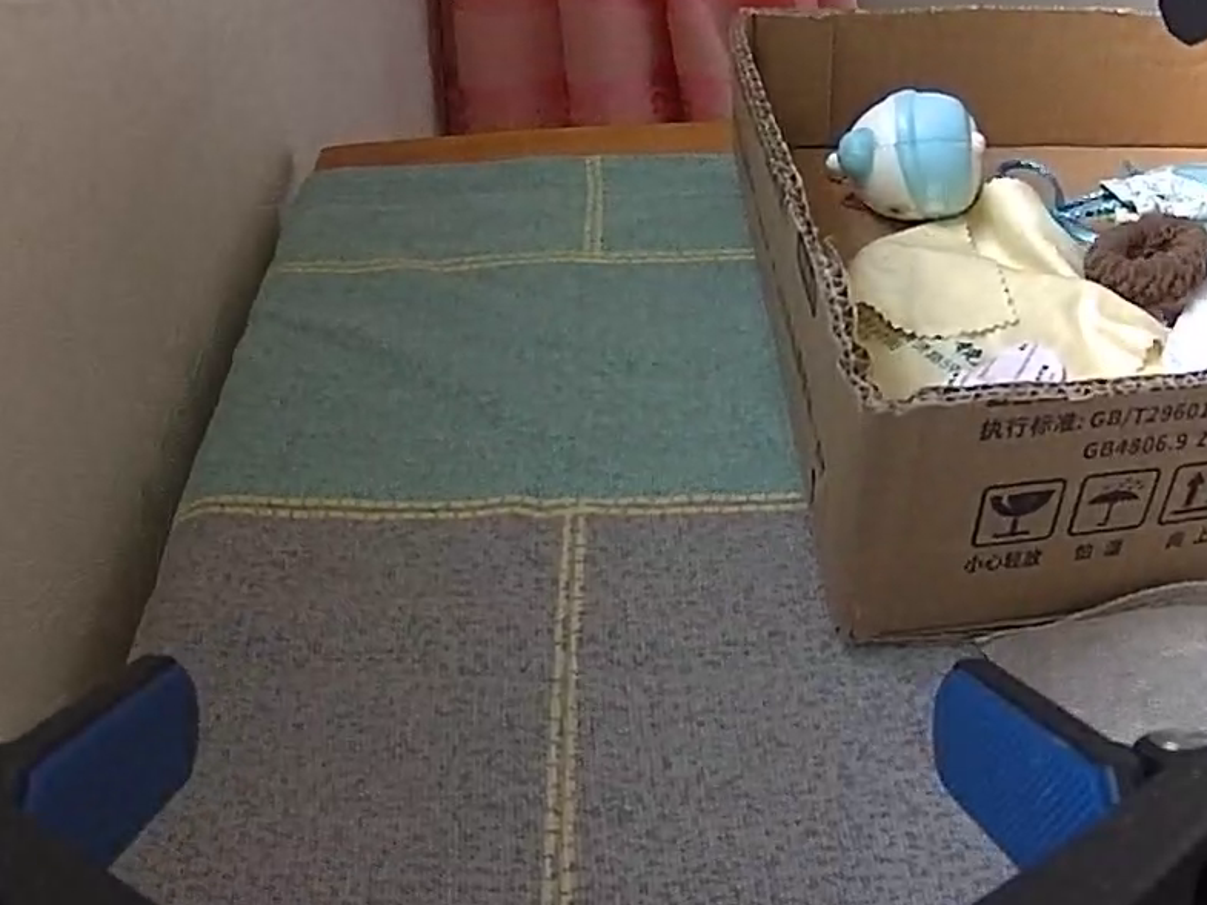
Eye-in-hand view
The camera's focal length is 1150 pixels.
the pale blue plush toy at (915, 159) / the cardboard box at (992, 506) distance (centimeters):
16.7
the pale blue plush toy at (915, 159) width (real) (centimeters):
4.7
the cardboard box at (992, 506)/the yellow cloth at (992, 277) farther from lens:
yellow cloth
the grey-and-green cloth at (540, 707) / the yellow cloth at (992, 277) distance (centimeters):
19.1
